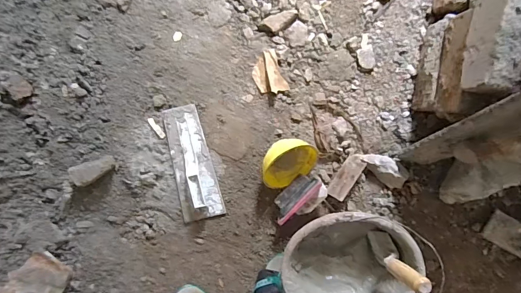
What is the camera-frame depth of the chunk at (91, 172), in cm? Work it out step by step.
Edge pixels: (68, 180), (116, 164)
Real size across the view ~ 12.7 cm
Size in pixels = sqrt((116 - 68)**2 + (180 - 164)**2) = 51 px
Focal length ~ 350 px
Distance from the camera = focal length * real size / size in pixels = 350 * 12.7 / 51 = 87.2 cm
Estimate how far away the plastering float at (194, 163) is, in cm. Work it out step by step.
Edge pixels: (180, 106), (206, 219)
Real size across the view ~ 29.8 cm
Size in pixels = sqrt((206 - 180)**2 + (219 - 106)**2) = 116 px
Distance from the camera = focal length * real size / size in pixels = 350 * 29.8 / 116 = 89.9 cm
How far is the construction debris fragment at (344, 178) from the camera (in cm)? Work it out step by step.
Edge pixels: (363, 154), (333, 199)
Real size across the view ~ 13.9 cm
Size in pixels = sqrt((363 - 333)**2 + (199 - 154)**2) = 54 px
Distance from the camera = focal length * real size / size in pixels = 350 * 13.9 / 54 = 90.1 cm
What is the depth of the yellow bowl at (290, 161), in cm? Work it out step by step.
Edge pixels: (262, 163), (317, 163)
Real size across the view ~ 13.4 cm
Size in pixels = 317 - 262 = 55 px
Distance from the camera = focal length * real size / size in pixels = 350 * 13.4 / 55 = 85.3 cm
